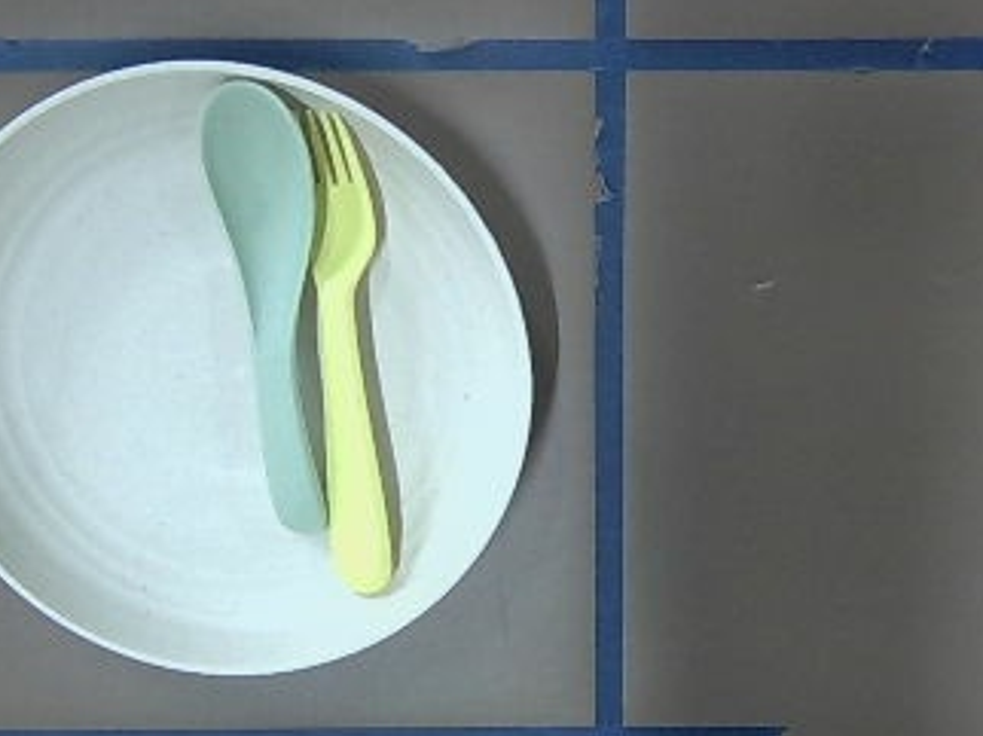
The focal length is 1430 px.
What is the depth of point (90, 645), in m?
0.504
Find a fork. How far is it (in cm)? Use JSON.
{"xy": [349, 224], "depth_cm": 44.9}
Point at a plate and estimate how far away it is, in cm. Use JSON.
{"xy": [77, 328], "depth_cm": 47.0}
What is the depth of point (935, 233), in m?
0.465
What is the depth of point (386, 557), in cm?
47.4
